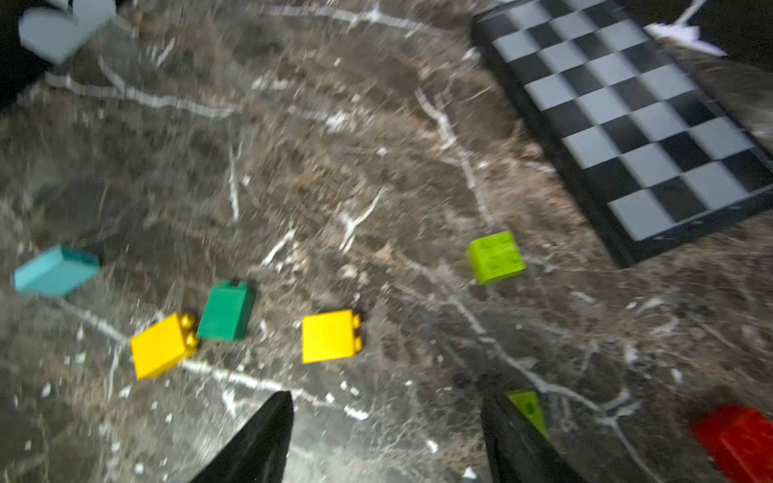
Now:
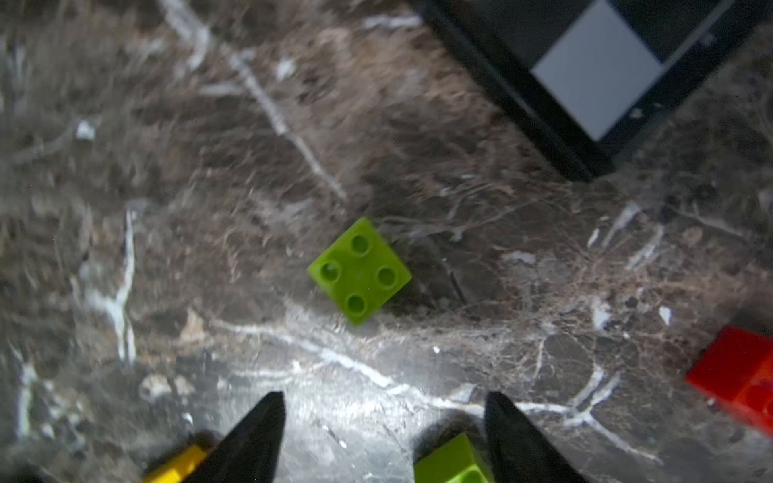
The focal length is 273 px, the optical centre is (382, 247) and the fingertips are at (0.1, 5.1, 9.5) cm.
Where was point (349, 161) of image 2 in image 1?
[500, 211]
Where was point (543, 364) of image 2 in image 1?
[587, 368]
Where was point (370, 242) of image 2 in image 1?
[509, 241]
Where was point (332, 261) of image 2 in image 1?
[486, 241]
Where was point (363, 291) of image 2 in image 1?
[499, 262]
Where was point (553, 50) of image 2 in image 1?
[621, 198]
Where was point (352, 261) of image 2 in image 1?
[497, 244]
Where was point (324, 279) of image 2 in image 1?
[480, 247]
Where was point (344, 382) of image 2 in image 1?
[455, 320]
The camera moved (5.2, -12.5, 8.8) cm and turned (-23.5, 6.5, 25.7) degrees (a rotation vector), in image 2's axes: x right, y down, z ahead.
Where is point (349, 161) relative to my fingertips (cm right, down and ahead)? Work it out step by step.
In image 1: (500, 211)
Lens distortion: small
Corrected for the turn = (500, 211) rotated by (23.5, -6.5, -25.7) degrees = (426, 39)
Shift in y = 39 - 161 = -122 px
Pixels from centre = 39 - 247 = -208 px
Depth = (focal length * move down - pixels from centre * move ahead) / shift = (273 * (-12.5) - (-208) * 8.8) / (-122) = (-3412.5 - (-1830.4)) / (-122) = -1582.1 / (-122) = 13.0 cm
Right of the camera ~ -1.6 cm
Down from the camera ~ -3.8 cm
From the fingertips = (right, down, depth) - fingertips = (-1.6, -3.8, 13.0) - (0.1, 5.1, 9.5) = (-1.7, -8.9, 3.5) cm
Between the fingers? no
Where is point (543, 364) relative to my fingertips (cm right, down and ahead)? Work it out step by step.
In image 1: (587, 368)
Lens distortion: small
Corrected for the turn = (587, 368) rotated by (23.5, -6.5, -25.7) degrees = (543, 166)
Shift in y = 166 - 364 = -198 px
Pixels from centre = 166 - 247 = -81 px
Depth = (focal length * move down - pixels from centre * move ahead) / shift = (273 * (-12.5) - (-81) * 8.8) / (-198) = (-3412.5 - (-712.8)) / (-198) = -2699.7 / (-198) = 13.6 cm
Right of the camera ~ 8.1 cm
Down from the camera ~ 5.5 cm
From the fingertips = (right, down, depth) - fingertips = (8.1, 5.5, 13.6) - (0.1, 5.1, 9.5) = (8.0, 0.4, 4.1) cm
Between the fingers? no
